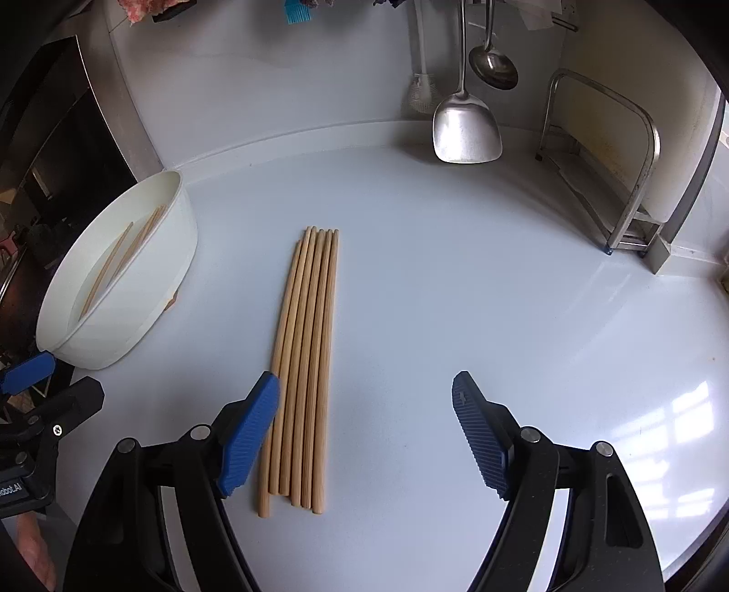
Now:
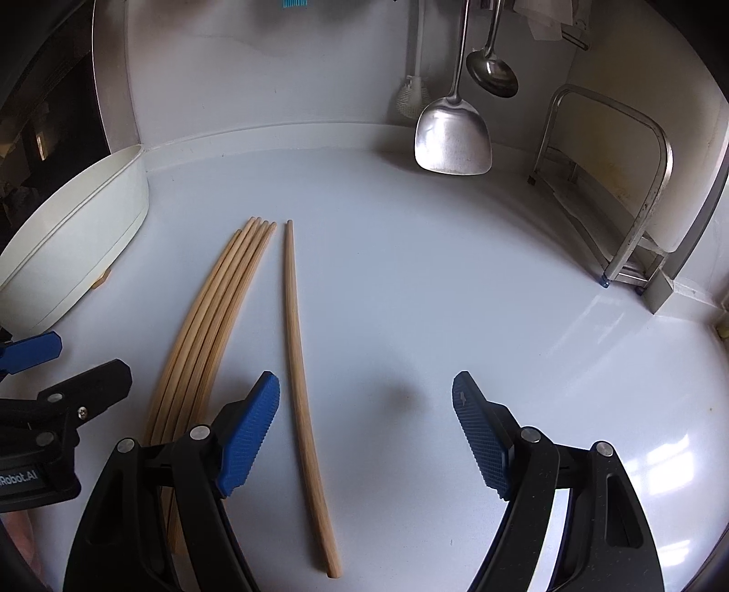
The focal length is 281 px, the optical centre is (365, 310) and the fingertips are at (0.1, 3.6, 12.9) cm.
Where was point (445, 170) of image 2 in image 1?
[462, 160]
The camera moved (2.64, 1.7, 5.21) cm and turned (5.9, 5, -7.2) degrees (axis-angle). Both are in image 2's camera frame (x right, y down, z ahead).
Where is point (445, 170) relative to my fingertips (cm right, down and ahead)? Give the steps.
In image 1: (462, 160)
Lens distortion: too large to triangulate
Depth by eye ≈ 28.3 cm
Right of the camera ≈ 9.1 cm
Down from the camera ≈ -16.0 cm
From the fingertips = (right, down, depth) - fingertips = (9.1, -16.0, 28.3) - (0.1, 3.6, 12.9) = (9.0, -19.6, 15.4) cm
Would the fingertips close on that exact spot? no
